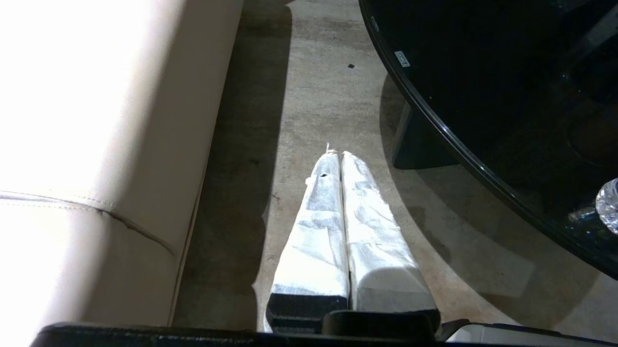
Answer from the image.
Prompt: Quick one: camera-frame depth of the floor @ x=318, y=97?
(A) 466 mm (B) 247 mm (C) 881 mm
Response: (C) 881 mm

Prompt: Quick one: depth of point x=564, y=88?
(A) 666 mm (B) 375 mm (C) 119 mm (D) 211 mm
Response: (B) 375 mm

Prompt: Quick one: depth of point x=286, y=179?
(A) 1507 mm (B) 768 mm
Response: (B) 768 mm

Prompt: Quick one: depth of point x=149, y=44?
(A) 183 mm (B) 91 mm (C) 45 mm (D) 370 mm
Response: (D) 370 mm

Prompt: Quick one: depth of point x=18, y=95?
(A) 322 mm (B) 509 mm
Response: (A) 322 mm

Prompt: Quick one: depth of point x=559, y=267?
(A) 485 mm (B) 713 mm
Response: (B) 713 mm

